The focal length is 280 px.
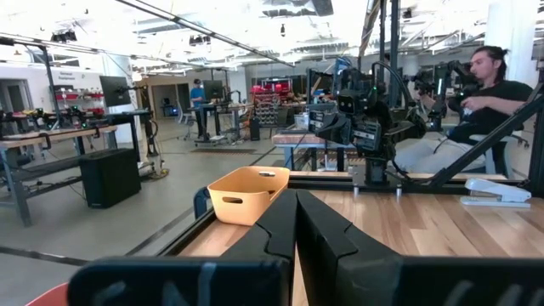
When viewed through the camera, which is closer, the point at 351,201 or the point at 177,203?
the point at 351,201

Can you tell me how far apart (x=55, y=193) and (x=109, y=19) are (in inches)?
120.62

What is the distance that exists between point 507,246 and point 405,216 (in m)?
0.175

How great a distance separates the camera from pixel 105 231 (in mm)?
2449

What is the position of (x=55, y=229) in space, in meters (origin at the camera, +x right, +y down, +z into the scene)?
(-2.013, 0.688, 2.514)

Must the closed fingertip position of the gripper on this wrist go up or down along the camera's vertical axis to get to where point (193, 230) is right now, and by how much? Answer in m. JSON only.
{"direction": "down", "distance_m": 0.133}

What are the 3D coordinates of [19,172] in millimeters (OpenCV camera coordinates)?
(-2584, 171, 2774)

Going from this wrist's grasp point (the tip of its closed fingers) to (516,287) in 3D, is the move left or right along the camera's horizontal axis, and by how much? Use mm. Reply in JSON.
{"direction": "right", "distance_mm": 22}

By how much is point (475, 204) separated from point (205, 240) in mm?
602

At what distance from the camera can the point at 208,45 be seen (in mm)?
5330

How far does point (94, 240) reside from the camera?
2.301 meters

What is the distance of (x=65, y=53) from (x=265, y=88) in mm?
3490

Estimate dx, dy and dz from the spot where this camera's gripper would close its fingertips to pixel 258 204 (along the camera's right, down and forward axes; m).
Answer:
(-0.041, 0.081, 0.453)

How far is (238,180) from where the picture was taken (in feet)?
2.416

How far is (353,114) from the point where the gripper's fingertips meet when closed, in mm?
569

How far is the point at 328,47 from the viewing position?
5188 millimetres

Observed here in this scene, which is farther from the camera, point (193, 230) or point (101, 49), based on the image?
point (101, 49)

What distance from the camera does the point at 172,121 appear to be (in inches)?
225.69

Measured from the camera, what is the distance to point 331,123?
66.3 centimetres

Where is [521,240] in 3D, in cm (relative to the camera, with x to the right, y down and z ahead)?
(42.8, 14.8, 47.2)

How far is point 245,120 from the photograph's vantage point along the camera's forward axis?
5.704 m

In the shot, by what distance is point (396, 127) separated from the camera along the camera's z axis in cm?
60.3

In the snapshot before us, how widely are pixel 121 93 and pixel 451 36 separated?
5.332 metres

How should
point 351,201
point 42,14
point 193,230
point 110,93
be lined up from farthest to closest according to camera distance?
point 42,14
point 110,93
point 351,201
point 193,230

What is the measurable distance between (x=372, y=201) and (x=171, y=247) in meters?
0.466

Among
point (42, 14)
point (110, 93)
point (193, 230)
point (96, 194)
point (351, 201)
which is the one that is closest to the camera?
point (193, 230)

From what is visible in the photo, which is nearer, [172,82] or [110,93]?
[110,93]
